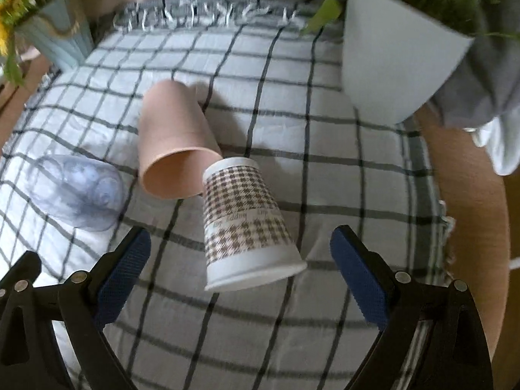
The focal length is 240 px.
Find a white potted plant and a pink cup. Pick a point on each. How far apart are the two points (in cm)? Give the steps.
White potted plant: pixel (418, 55), depth ~ 14.1 cm
Pink cup: pixel (178, 147), depth ~ 16.4 cm
Gap in the image plane ~ 21.0 cm
Depth gap = 16.4 - 14.1 = 2.3 cm
Total distance = sqrt(gap in the image plane**2 + depth gap**2) = sqrt(21.0**2 + 2.3**2) = 21.1 cm
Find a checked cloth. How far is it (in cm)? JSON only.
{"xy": [274, 102], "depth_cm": 26.6}
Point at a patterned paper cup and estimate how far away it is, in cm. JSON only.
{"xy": [250, 250], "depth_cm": 13.3}
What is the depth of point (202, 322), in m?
0.166
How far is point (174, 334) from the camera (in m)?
0.161
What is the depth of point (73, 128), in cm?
28.0
